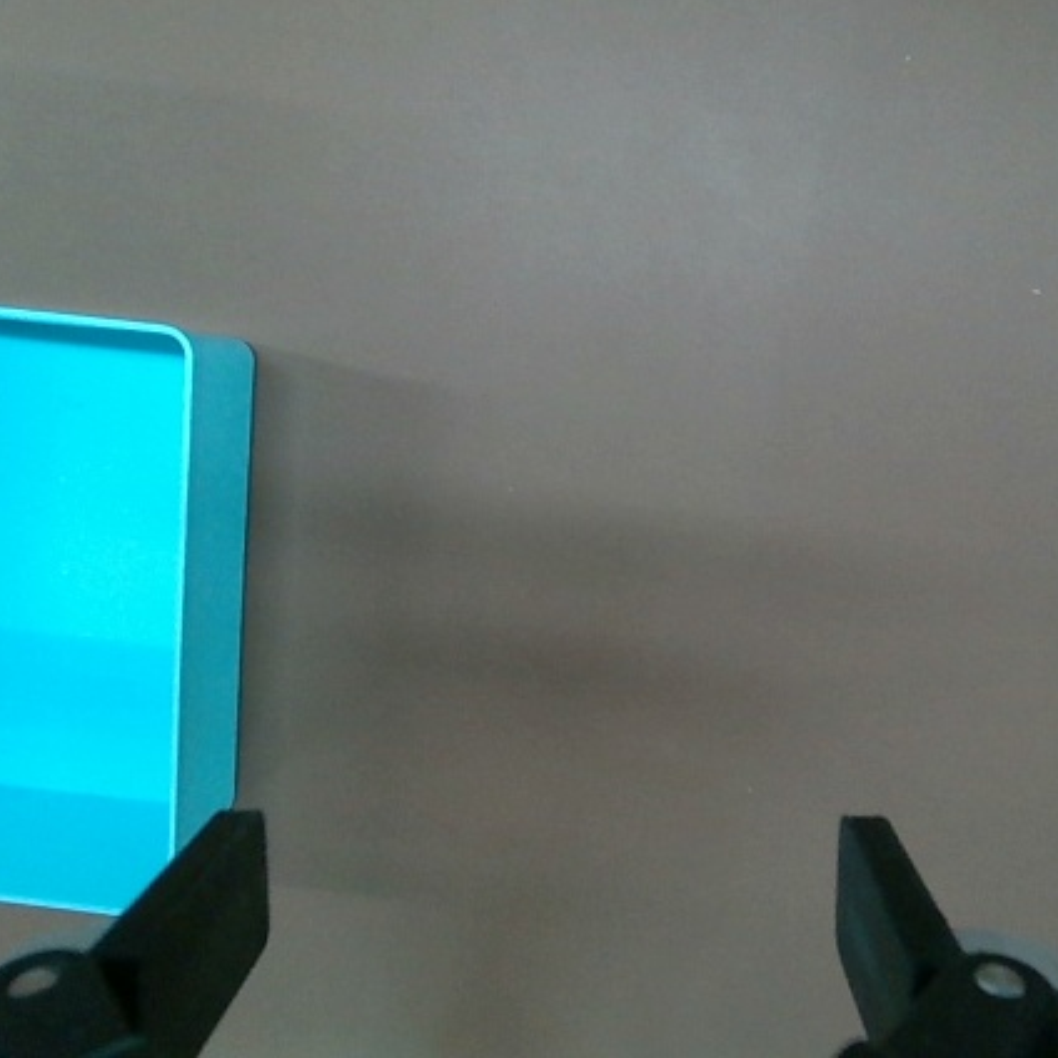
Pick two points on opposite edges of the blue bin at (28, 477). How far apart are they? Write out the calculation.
Actual size ≈ 33.4 cm
Opposite edges: (6, 900), (32, 314)
Size in the image = √((32 - 6)² + (900 - 314)²) = 587 px
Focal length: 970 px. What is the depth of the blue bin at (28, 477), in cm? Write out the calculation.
Distance = focal length × actual size / size in the image = 970 × 33.4 / 587 = 55.2 cm
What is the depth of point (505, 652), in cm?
59.9
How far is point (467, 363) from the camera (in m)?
0.574
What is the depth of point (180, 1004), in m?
0.122
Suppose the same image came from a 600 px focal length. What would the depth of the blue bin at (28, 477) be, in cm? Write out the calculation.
Distance = focal length × actual size / size in the image = 600 × 33.4 / 587 = 34.1 cm
